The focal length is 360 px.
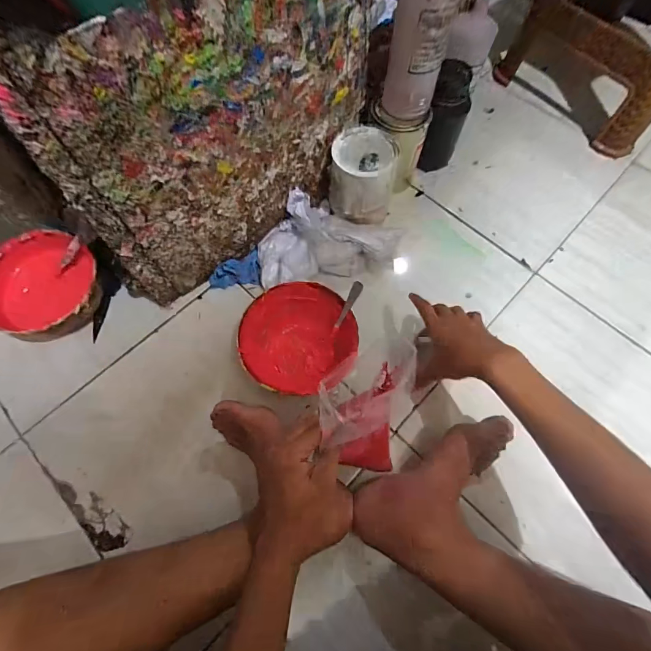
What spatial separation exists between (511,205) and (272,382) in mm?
607

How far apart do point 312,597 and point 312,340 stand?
1.121ft

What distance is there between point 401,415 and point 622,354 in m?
0.381

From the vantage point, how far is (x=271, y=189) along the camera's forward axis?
56.9 centimetres

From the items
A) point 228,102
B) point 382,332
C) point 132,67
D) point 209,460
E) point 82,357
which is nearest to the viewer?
point 132,67

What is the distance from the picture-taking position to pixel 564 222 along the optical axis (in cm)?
71.5

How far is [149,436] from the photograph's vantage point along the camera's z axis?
0.539 meters

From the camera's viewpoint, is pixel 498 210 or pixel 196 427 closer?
pixel 196 427

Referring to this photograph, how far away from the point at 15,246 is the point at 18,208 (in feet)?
0.233

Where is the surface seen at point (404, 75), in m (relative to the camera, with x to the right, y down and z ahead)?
(0.121, -0.380, 0.540)

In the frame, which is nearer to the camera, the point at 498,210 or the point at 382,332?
the point at 382,332

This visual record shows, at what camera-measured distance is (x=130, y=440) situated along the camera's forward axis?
537mm

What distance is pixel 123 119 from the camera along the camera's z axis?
338mm

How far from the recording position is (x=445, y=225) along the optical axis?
685 millimetres

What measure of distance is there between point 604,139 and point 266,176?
757mm

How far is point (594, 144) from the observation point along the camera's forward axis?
80.2cm

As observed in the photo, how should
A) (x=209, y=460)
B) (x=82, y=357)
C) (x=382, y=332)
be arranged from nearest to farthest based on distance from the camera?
(x=209, y=460)
(x=382, y=332)
(x=82, y=357)

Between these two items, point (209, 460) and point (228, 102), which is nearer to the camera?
point (228, 102)

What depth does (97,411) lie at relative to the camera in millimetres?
548

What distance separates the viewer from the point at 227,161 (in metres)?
0.464

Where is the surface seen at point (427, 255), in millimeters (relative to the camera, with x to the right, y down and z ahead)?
(193, -133, 672)

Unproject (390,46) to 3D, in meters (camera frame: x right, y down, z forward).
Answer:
(0.102, -0.438, 0.559)

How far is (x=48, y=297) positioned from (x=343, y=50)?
0.579 meters
